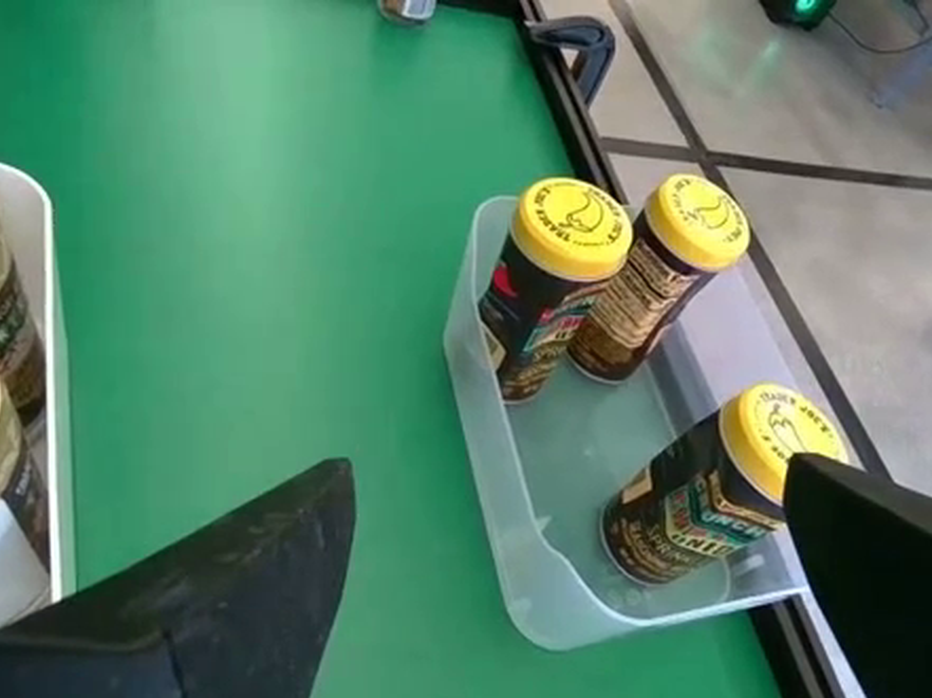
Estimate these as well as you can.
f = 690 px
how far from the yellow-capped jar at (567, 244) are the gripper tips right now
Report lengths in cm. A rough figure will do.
Distance is 18cm.
